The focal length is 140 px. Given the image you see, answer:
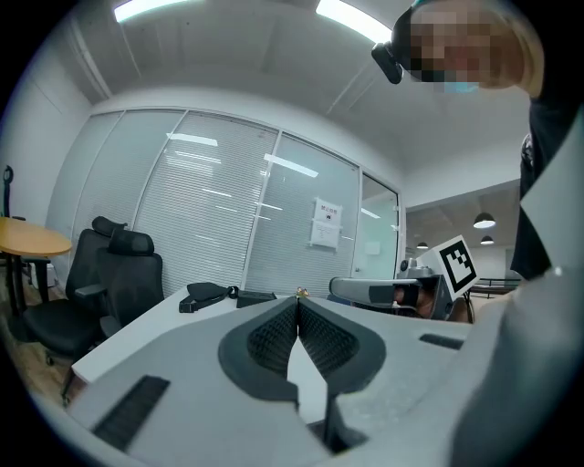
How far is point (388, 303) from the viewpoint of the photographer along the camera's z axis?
5.01 inches

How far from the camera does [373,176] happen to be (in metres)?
1.611

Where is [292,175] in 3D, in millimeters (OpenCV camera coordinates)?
(-9, -540, 1254)

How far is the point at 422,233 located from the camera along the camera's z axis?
2836mm

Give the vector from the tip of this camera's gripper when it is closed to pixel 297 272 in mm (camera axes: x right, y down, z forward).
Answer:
(32, 301, 1074)

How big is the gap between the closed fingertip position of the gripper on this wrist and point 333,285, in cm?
7.4

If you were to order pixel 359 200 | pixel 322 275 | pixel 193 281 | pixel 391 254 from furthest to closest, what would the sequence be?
1. pixel 391 254
2. pixel 359 200
3. pixel 322 275
4. pixel 193 281

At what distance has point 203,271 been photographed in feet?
3.075

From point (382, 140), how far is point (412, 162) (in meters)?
0.642

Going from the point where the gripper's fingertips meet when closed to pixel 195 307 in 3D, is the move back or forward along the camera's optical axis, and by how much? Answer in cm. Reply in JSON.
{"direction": "forward", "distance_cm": 43.0}

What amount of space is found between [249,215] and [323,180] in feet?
2.710

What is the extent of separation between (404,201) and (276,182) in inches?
80.12

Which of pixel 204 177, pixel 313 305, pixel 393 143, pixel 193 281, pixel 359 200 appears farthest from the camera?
pixel 393 143

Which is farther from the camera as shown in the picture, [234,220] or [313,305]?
[234,220]

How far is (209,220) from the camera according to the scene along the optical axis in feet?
3.242

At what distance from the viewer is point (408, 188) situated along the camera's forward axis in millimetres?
1798

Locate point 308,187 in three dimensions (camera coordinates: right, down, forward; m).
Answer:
(0.150, -0.436, 1.296)

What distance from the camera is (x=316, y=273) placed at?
48.77 inches

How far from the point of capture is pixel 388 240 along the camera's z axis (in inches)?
65.91

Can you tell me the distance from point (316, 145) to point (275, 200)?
80.5cm

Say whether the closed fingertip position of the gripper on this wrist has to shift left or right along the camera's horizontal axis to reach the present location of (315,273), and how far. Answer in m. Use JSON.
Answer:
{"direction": "right", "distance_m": 0.194}

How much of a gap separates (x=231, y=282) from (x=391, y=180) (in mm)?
2450

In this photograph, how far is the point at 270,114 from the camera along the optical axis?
1.233 meters

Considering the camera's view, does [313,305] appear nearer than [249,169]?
Yes

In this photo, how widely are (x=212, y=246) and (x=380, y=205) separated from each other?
6.636 feet

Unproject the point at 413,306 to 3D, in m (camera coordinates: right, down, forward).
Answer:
(0.138, 0.086, 0.116)

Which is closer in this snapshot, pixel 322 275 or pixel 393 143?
pixel 322 275
